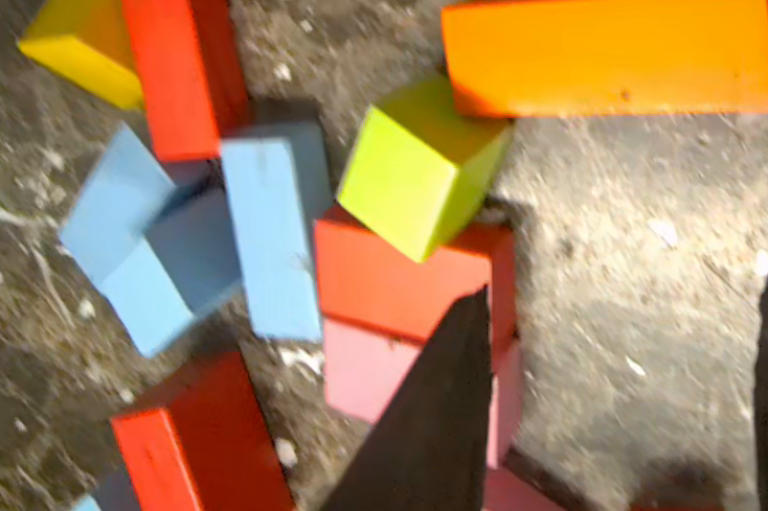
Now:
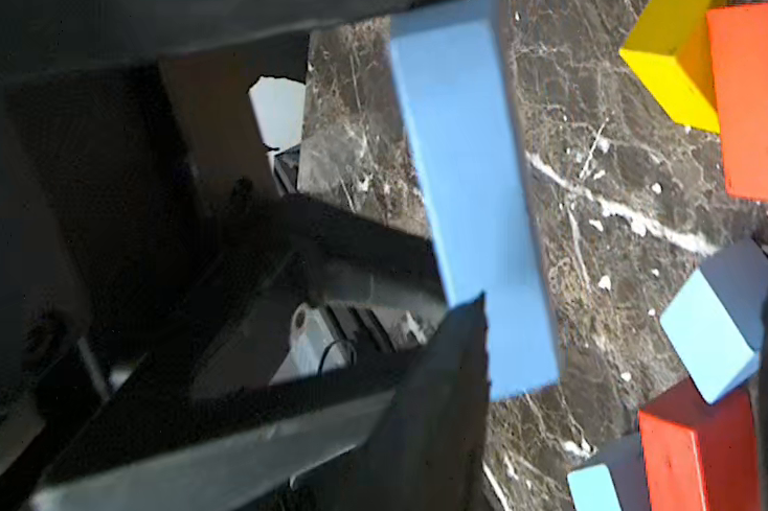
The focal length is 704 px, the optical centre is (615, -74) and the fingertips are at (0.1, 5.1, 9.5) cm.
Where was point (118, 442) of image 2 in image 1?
out of view
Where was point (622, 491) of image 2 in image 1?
[110, 508]
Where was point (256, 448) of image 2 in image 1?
out of view
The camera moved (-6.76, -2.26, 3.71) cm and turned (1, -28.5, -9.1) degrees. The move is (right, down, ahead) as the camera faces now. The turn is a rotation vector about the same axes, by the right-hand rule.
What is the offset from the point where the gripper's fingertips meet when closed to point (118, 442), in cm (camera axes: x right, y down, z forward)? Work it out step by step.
Match in image 1: out of view, so can't triangulate
Depth: about 11.8 cm
Right of the camera: about -8.4 cm
Down from the camera: about 8.1 cm
Offset = (right, down, depth) - fingertips = (-8.4, 8.1, 11.8) - (0.1, 5.1, 9.5) = (-8.5, 3.0, 2.3) cm
Is that point where the fingertips would close? no
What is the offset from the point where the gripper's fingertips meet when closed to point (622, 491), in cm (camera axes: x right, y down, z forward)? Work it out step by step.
Match in image 1: (110, 508)
Lens distortion: small
With the camera's turn undone = (110, 508) rotated by (-1, 28.5, 9.1) degrees = (458, 361)
Disparity in x = 458 - 622 = -164 px
Pixels from centre = 458 - 615 = -157 px
Depth = (focal length * move right - pixels from centre * move ahead) / disparity = (704 * (-6.76) - (-157) * 3.71) / (-164) = (-4759.04 - (-582.47)) / (-164) = -4176.57 / (-164) = 25.5 cm
Right of the camera: about 0.2 cm
Down from the camera: about 19.1 cm
Offset = (right, down, depth) - fingertips = (0.2, 19.1, 25.5) - (0.1, 5.1, 9.5) = (0.1, 14.0, 16.0) cm
Is that point where the fingertips would close? no
